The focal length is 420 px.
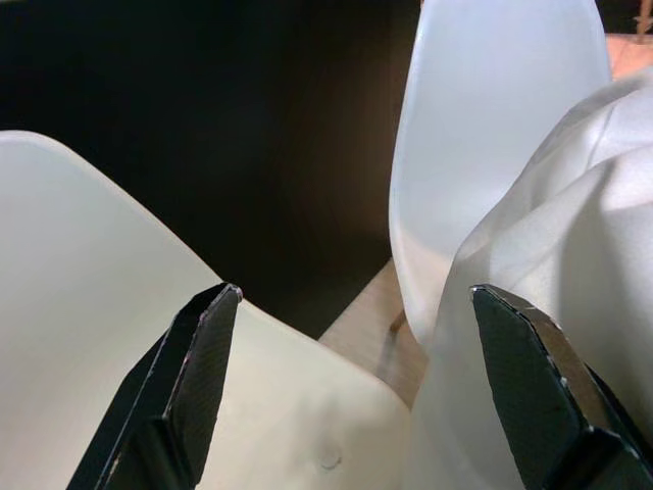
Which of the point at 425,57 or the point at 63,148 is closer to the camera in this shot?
the point at 63,148

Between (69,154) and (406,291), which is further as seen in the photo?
(406,291)

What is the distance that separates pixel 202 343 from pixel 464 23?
61.0cm

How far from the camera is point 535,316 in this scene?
3.49 inches

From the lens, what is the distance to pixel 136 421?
6.7 centimetres

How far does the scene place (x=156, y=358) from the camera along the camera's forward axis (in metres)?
0.08

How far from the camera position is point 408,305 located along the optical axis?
0.59 metres

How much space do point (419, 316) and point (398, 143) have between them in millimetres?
245

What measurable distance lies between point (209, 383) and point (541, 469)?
6.8 cm

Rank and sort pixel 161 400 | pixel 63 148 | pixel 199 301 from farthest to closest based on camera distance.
1. pixel 63 148
2. pixel 199 301
3. pixel 161 400

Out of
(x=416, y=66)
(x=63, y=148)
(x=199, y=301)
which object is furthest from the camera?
(x=416, y=66)

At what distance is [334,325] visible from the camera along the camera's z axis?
3.619ft

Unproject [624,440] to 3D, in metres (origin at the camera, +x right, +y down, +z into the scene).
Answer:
(0.046, 0.031, 0.065)

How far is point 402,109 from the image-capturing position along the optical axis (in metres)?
0.58

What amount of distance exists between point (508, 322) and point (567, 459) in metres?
0.03

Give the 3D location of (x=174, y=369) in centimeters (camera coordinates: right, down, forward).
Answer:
(-2.8, 2.2, 7.5)

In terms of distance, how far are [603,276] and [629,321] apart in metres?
0.01

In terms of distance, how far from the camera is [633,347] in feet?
0.33

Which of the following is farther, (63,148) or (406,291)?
(406,291)

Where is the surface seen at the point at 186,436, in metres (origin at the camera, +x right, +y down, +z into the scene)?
(-0.025, 0.034, 0.074)

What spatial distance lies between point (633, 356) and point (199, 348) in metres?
0.10

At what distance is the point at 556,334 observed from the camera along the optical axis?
0.08 m

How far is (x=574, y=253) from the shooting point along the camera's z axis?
0.11m
